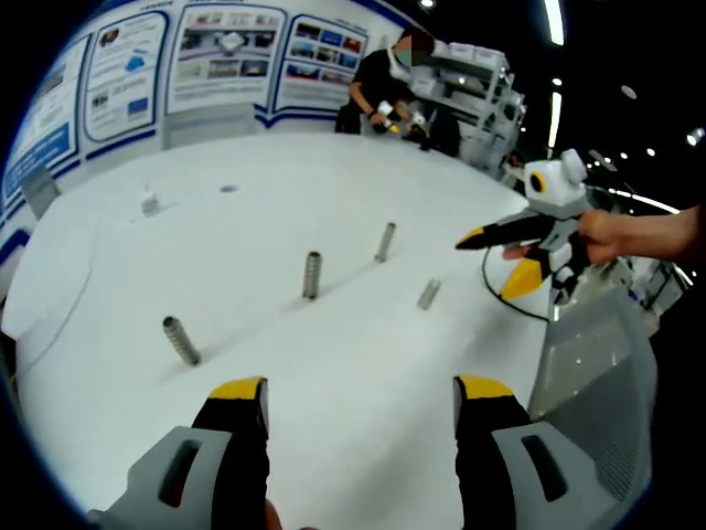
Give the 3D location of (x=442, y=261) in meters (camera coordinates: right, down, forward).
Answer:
(0.140, -0.015, 0.363)

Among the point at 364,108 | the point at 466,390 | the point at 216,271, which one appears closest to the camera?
the point at 466,390

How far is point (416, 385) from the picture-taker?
0.636 feet

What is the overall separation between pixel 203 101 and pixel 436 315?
2160mm

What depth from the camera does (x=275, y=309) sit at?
0.226 m

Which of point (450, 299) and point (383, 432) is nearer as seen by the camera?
point (383, 432)

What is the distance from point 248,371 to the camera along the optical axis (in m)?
0.170

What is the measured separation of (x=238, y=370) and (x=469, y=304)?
289mm

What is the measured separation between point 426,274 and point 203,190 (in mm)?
448

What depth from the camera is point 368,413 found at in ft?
0.547

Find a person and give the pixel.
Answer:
(381, 82)

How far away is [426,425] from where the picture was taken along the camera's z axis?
164 mm

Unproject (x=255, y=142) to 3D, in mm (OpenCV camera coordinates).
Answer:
(-381, -478, 727)

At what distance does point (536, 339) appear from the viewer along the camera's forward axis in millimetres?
267

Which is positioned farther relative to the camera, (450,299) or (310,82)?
(310,82)

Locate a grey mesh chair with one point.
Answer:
[601,353]

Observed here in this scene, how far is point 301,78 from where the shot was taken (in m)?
1.652

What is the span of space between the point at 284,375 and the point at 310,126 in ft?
8.431

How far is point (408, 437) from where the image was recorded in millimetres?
154
